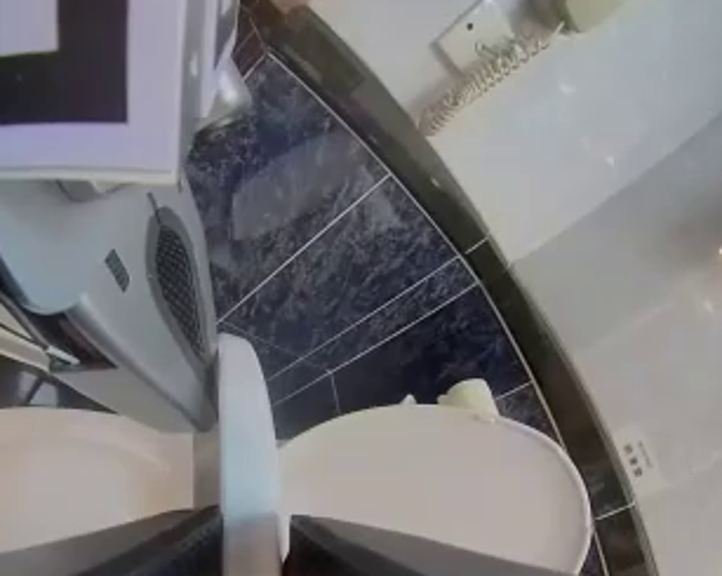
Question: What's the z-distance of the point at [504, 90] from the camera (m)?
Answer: 0.463

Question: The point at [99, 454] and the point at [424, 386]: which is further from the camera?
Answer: point at [424, 386]

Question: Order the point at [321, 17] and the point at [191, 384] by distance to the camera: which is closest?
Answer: point at [191, 384]

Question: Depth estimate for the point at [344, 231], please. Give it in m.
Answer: 0.568

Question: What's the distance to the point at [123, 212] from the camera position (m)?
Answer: 0.079

